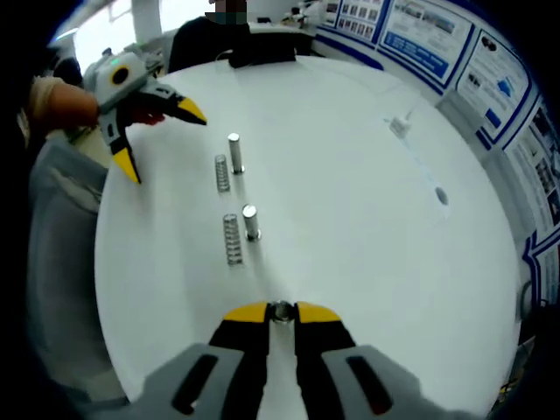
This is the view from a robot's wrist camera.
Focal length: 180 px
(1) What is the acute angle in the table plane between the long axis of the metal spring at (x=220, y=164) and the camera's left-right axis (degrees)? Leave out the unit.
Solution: 74
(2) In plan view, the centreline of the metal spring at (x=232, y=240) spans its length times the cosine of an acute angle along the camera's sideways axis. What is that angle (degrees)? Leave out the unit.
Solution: 78
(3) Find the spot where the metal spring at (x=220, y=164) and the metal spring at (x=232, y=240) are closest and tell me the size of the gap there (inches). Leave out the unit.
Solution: 1.3
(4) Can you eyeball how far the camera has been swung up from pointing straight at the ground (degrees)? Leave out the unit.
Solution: 28
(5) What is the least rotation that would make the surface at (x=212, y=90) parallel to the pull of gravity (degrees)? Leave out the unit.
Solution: 90
